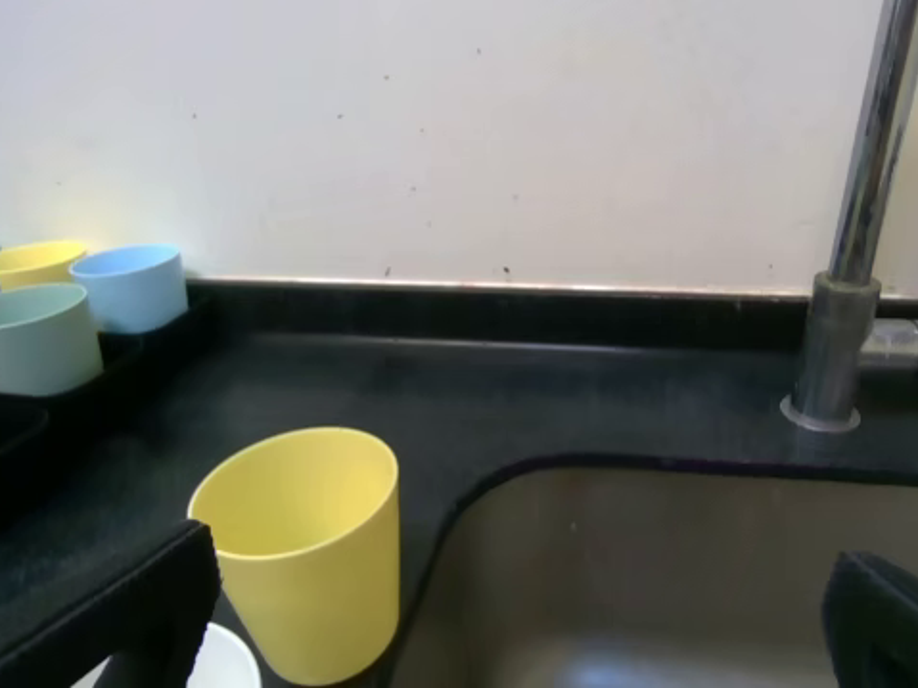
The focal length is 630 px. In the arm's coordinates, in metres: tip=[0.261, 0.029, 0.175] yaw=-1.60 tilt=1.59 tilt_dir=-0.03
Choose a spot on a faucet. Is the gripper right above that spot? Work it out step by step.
Faucet: at (863, 209)
Spot straight below the gripper: below the picture
Offset right in the picture ≈ 0.190 m
Offset up in the picture ≈ 0.285 m
Picture right, in the arm's axes = (cos(yaw), sin(yaw)) = (cos(-1.60), sin(-1.60)) = (-0.029, -1.000)
Picture up, in the arm's axes = (-sin(yaw), cos(yaw)) = (1.000, -0.029)
Move = offset right × picture right + offset up × picture up = 0.190 × (-0.029, -1.000) + 0.285 × (1.000, -0.029) = (0.279, -0.198) m
New position = tip + move = (0.261, 0.029) + (0.279, -0.198) = (0.540, -0.169) m
Length of the move = √(0.279² + (-0.198)²) = 0.342 m
Lined up (within 0.02 m)? 0.342 ≥ 0.02, so no
